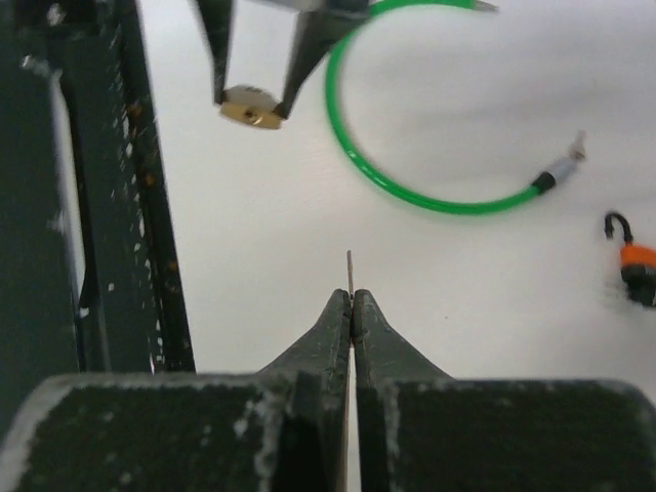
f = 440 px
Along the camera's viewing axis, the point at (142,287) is 37.3 cm out.
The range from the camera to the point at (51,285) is 36.1 cm.
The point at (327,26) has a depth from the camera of 20.8 cm.
